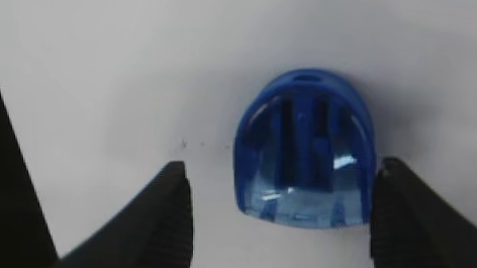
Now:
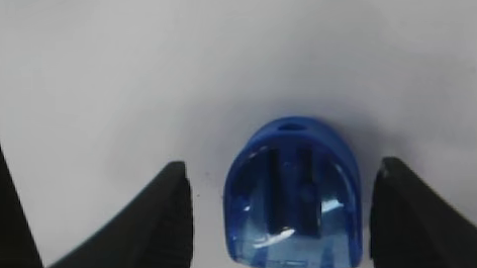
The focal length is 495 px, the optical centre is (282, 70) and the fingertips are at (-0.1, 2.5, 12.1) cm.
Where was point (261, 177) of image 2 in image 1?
[273, 129]
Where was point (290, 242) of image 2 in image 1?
[300, 195]
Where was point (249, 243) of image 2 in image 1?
[258, 195]
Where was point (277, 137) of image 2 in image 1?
[291, 87]
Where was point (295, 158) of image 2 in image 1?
[310, 108]
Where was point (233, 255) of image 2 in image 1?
[242, 207]
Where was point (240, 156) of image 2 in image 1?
[251, 107]
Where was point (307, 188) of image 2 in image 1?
[321, 141]
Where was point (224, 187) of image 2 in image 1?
[234, 140]
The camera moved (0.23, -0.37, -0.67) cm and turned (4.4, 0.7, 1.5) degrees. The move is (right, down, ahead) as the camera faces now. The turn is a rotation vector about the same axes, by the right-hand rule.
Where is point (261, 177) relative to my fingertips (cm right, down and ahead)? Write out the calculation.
Same point in image 1: (273, 129)
Lens distortion: small
With the camera's turn undone = (273, 129) rotated by (-4.4, -0.7, -1.5) degrees = (269, 168)
Disparity in y = 168 − 177 = -9 px, too small to triangulate
Estimated depth ≈ 13.1 cm
Right of the camera = (x − centre x) × depth ÷ focal length = (261 − 282) × 13.1 ÷ 495 = -0.6 cm
Down from the camera = (y − centre y) × depth ÷ focal length = (177 − 70) × 13.1 ÷ 495 = 2.8 cm
From the fingertips = (right, down, depth) − fingertips = (-0.6, 2.8, 13.1) − (-0.1, 2.5, 12.1) = (-0.5, 0.3, 1.0) cm
If I closed now, would that point be between the fingertips? maybe
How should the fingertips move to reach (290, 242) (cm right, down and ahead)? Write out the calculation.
Same point in image 1: (300, 195)
Lens distortion: small
With the camera's turn undone = (300, 195) rotated by (-4.4, -0.7, -1.5) degrees = (298, 236)
Disparity in x = 298 − 290 = 8 px, too small to triangulate
Estimated depth ≈ 13.3 cm
Right of the camera = (x − centre x) × depth ÷ focal length = (290 − 282) × 13.3 ÷ 495 = 0.2 cm
Down from the camera = (y − centre y) × depth ÷ focal length = (242 − 70) × 13.3 ÷ 495 = 4.6 cm
From the fingertips = (right, down, depth) − fingertips = (0.2, 4.6, 13.3) − (-0.1, 2.5, 12.1) = (0.3, 2.1, 1.2) cm
If I closed now, would that point be between the fingertips? no
